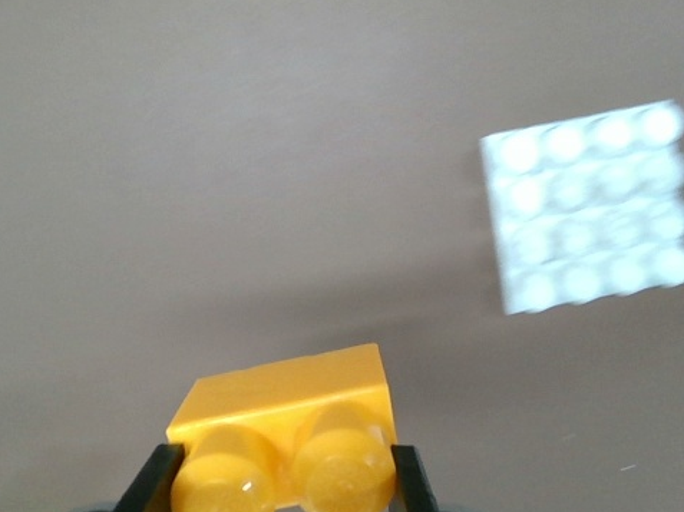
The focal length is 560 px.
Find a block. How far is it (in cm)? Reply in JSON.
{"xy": [592, 215], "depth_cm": 37.6}
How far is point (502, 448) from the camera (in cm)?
41.7
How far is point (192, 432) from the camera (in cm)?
15.4
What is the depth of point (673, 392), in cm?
41.0
